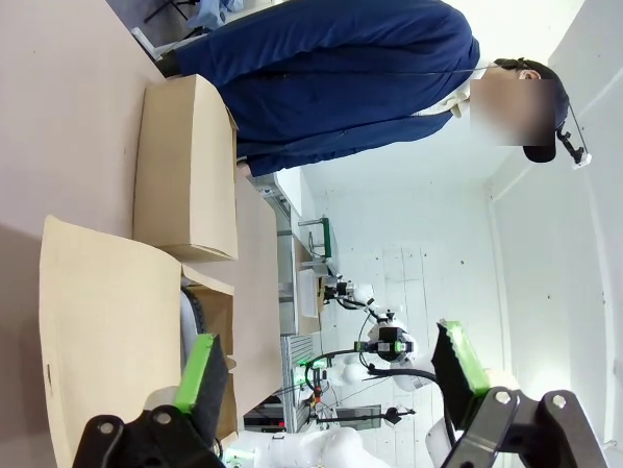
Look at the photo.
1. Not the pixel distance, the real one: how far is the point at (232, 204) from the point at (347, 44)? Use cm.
About 41.1cm apart.
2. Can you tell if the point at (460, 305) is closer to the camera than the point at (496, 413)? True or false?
False.
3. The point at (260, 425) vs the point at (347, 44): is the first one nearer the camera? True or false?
False.
